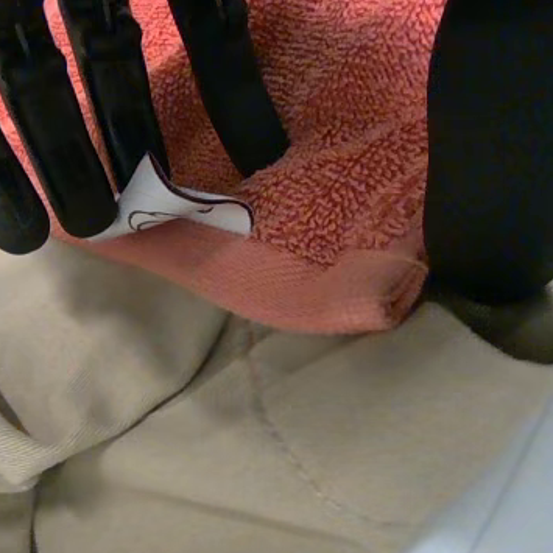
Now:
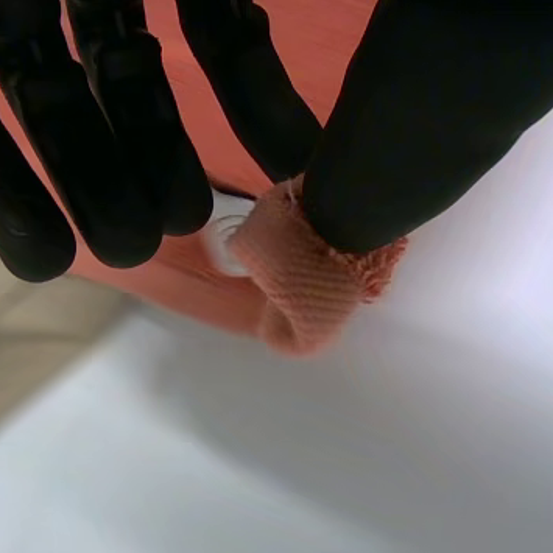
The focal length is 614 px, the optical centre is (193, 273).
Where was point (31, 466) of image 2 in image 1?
out of view
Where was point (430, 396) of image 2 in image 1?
out of view
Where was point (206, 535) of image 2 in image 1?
out of view
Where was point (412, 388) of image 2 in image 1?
out of view
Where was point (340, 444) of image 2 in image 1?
out of view
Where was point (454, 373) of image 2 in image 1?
out of view
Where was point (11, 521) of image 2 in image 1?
out of view
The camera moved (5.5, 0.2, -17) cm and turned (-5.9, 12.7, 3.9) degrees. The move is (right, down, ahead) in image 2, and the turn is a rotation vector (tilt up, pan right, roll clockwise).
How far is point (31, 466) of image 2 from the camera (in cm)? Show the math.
Same point in image 1: out of view, so can't triangulate
Depth ≈ 26.8 cm
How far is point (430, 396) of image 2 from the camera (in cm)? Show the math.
Same point in image 1: out of view, so can't triangulate
Depth ≈ 20.2 cm
